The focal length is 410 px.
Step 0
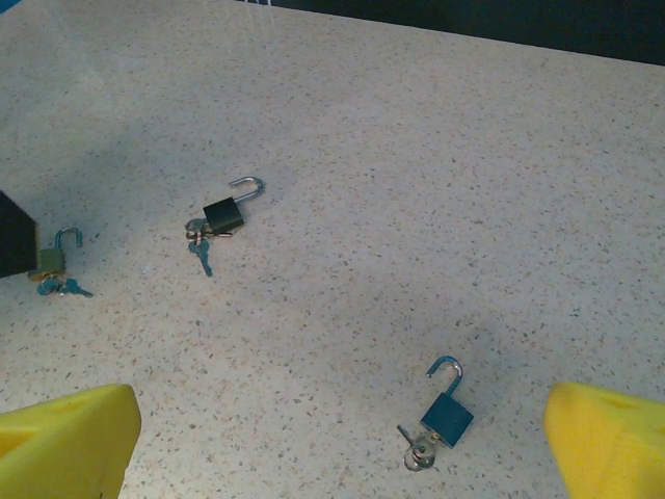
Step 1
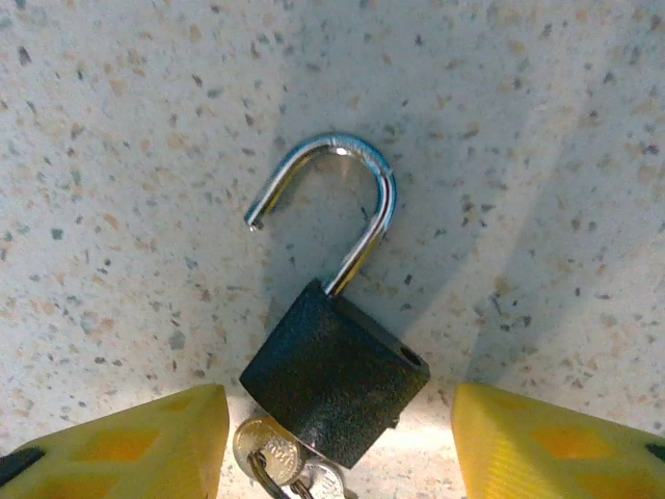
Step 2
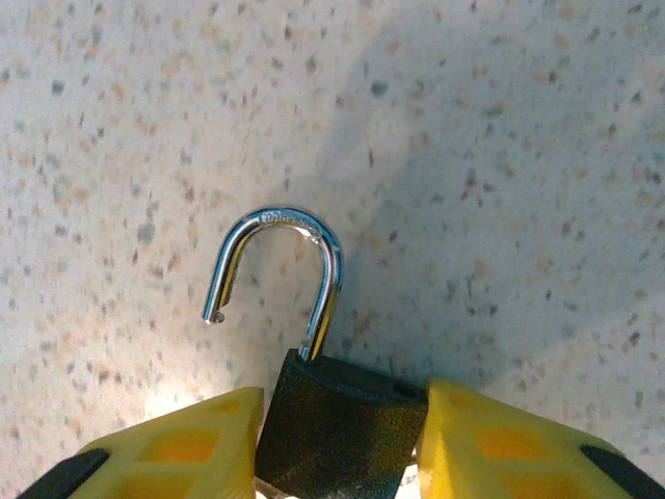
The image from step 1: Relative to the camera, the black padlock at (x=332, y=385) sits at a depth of 8.5 centimeters.
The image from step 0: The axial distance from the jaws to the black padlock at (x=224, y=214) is 26.0 centimeters.
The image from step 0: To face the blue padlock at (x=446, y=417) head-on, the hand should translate 6.9 centimeters right and 13.5 centimeters down.
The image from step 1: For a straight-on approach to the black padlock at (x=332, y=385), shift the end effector 0.2 centimeters left and 1.0 centimeters up.
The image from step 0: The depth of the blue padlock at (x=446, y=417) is 25.7 centimeters.
